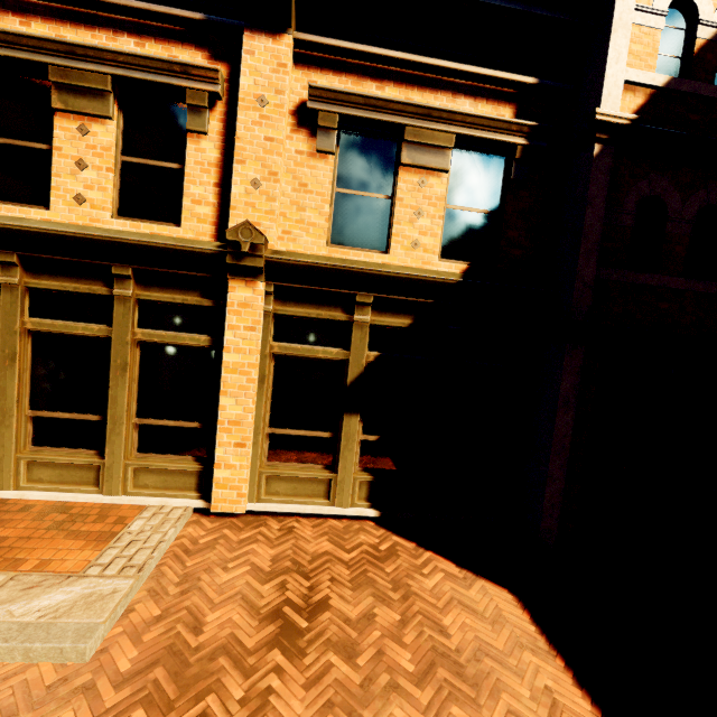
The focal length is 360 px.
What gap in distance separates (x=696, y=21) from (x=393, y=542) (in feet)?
29.1

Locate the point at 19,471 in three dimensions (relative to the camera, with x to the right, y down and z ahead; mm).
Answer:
(-5007, 1664, 5297)

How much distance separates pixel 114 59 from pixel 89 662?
7052 millimetres

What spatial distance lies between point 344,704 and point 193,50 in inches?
314

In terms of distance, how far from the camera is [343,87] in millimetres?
5453

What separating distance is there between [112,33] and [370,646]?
842 cm

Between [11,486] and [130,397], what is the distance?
2.10 meters

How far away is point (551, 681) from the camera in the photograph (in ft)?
11.0

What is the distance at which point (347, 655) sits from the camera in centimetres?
339

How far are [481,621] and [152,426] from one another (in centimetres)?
520

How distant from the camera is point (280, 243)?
554 cm

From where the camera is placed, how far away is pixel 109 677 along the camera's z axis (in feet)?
9.75

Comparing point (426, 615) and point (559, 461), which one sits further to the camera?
point (559, 461)

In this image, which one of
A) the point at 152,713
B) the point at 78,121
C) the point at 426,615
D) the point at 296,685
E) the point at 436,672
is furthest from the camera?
the point at 78,121

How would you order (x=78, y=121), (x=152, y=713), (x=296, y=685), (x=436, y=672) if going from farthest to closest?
(x=78, y=121)
(x=436, y=672)
(x=296, y=685)
(x=152, y=713)

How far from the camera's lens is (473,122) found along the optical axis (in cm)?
550

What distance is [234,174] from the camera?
516cm

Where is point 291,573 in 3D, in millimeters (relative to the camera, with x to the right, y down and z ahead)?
(-828, 2665, 4453)

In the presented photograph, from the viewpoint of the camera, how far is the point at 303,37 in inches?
203

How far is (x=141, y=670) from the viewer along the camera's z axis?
10.0 ft

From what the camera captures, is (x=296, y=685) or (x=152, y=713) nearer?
(x=152, y=713)

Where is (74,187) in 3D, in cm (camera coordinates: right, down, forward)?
(-411, -247, 519)

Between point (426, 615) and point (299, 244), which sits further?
point (299, 244)
